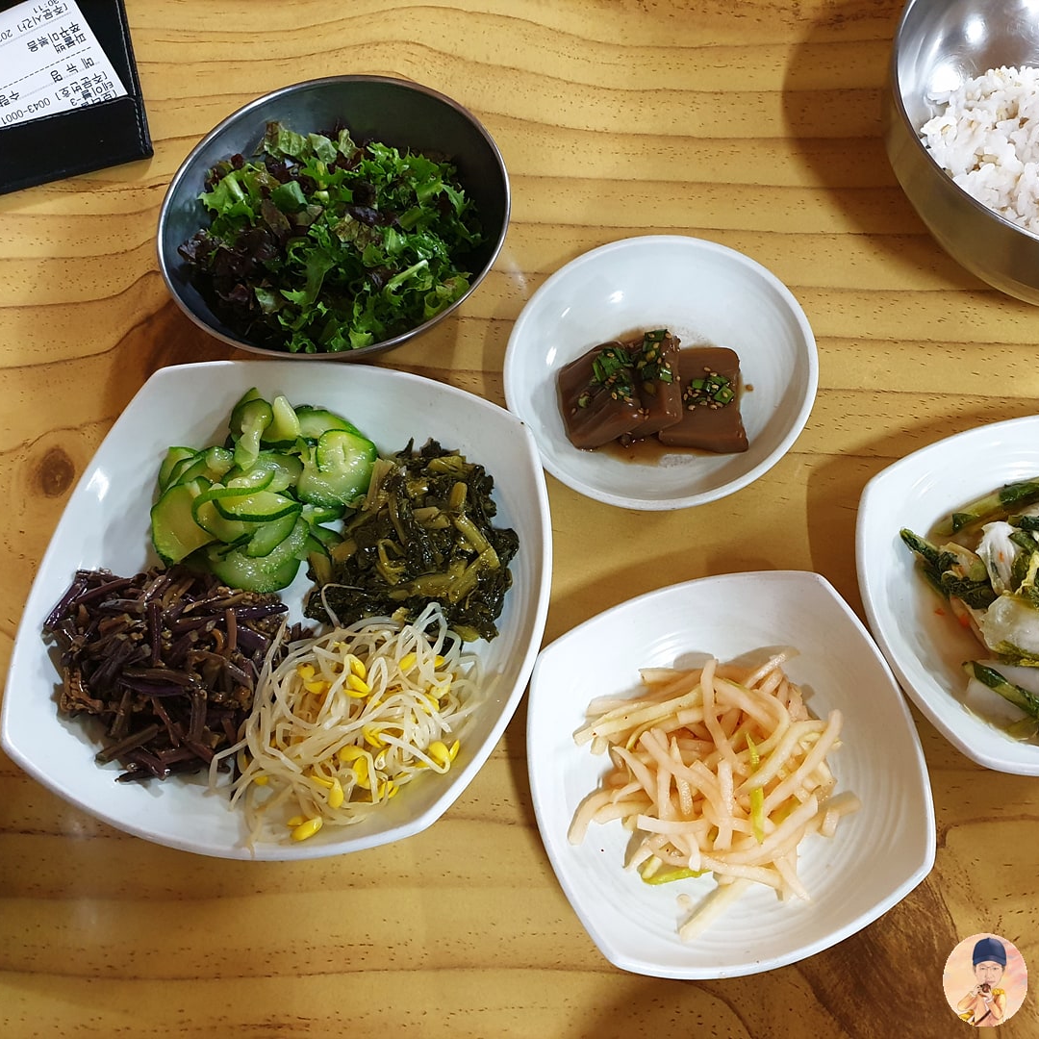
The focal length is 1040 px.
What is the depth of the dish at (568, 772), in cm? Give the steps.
Edges: (528, 775), (929, 775)
Actual span ≈ 15.4 cm
Span in the image = 929 − 528 = 401 px
Distance = focal length × actual span / span in the image = 1040 × 15.4 / 401 = 39.9 cm
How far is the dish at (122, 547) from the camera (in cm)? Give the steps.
Edges: (21, 616), (547, 616)
Actual span ≈ 21.7 cm
Span in the image = 547 − 21 = 526 px
Distance = focal length × actual span / span in the image = 1040 × 21.7 / 526 = 42.9 cm
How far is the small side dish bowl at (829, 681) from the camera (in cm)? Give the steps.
Edges: (737, 572), (734, 978)
Actual span ≈ 15.6 cm
Span in the image = √((737 − 734)² + (978 − 572)²) = 406 px
Distance = focal length × actual span / span in the image = 1040 × 15.6 / 406 = 40.0 cm
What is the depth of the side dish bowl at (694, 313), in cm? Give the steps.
Edges: (502, 372), (819, 372)
Actual span ≈ 14.3 cm
Span in the image = 819 − 502 = 317 px
Distance = focal length × actual span / span in the image = 1040 × 14.3 / 317 = 46.9 cm
